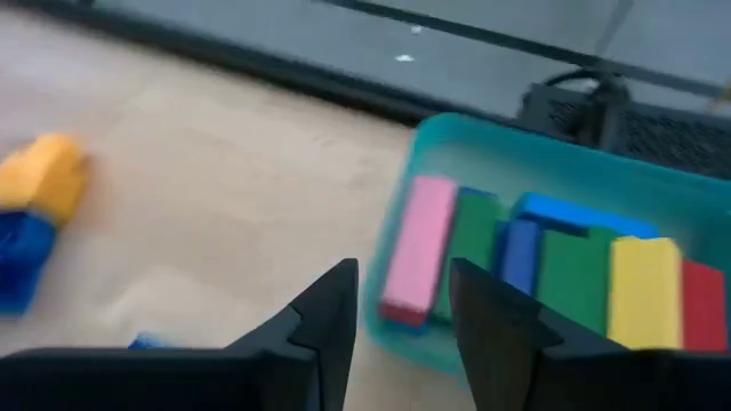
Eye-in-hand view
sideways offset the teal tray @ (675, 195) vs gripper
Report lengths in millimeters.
That's 156 millimeters to the right.
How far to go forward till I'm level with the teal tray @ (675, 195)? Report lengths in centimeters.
9.2 centimeters forward.
